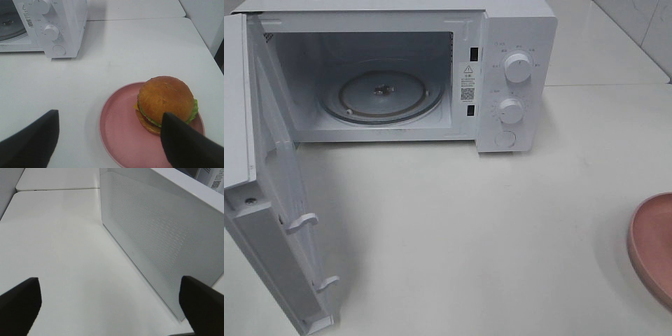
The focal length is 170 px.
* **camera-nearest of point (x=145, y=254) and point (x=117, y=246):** Point (x=145, y=254)
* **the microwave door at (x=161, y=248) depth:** 30 cm
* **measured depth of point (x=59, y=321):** 34 cm
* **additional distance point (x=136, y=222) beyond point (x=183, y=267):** 8 cm
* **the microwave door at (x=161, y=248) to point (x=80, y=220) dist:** 31 cm
